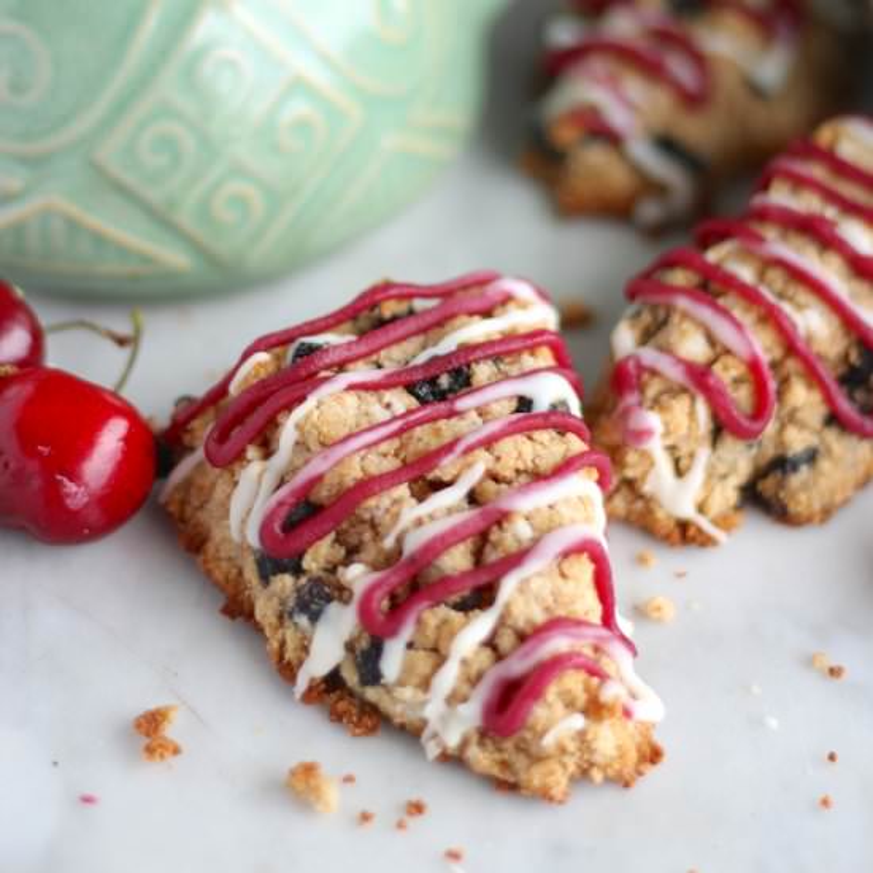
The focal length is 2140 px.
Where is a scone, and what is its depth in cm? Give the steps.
Pixel: (426, 530)
Endpoints: (288, 330), (597, 778)
Size in pixels = √((597 - 288)² + (778 - 330)²) = 544 px
Physical size ≈ 8.0 cm
Depth = focal length × physical size / size in pixels = 2140 × 8.0 / 544 = 31.5 cm
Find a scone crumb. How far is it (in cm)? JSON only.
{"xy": [313, 786], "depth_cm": 31.3}
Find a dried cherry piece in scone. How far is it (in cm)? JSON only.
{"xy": [440, 386], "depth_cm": 32.6}
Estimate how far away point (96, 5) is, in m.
0.335
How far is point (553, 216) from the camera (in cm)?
41.0
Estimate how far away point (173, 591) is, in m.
0.339
